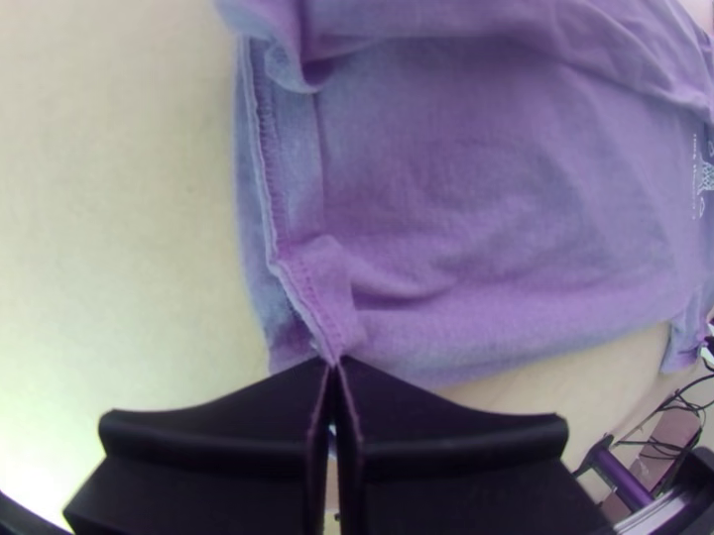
- range to the point at <521, 162>: 13.1cm
- true distance the point at <524, 111> to the point at <572, 368>: 17.9cm
- relative depth the point at <572, 368> wrt the point at <95, 294>: 9.0cm
- depth at the point at <524, 111>: 12.4cm
